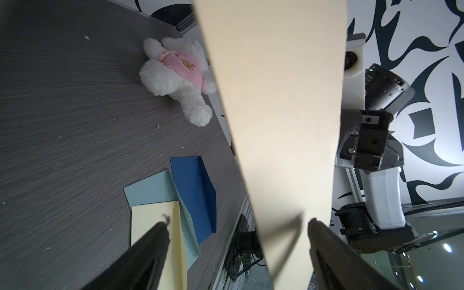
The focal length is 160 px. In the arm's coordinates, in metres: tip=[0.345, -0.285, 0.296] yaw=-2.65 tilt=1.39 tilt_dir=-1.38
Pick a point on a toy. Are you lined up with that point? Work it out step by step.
Toy: pixel (171, 74)
Where the gripper would land if lowered straight down: (236, 231)
Offset right in the picture ~ -0.012 m
Offset up in the picture ~ 0.344 m
Picture right, in the arm's axes = (cos(yaw), sin(yaw)) = (cos(-2.65), sin(-2.65)) = (-0.882, -0.472)
Picture up, in the arm's axes = (-sin(yaw), cos(yaw)) = (0.472, -0.882)
Move = offset right * picture right + offset up * picture up = -0.012 * (-0.882, -0.472) + 0.344 * (0.472, -0.882) = (0.173, -0.298) m
Target = tip + move = (0.345, -0.285) + (0.173, -0.298) = (0.518, -0.583) m
Length of the move = sqrt(0.173**2 + (-0.298)**2) = 0.345 m
Lined up (within 0.02 m)? 0.345 >= 0.02, so no
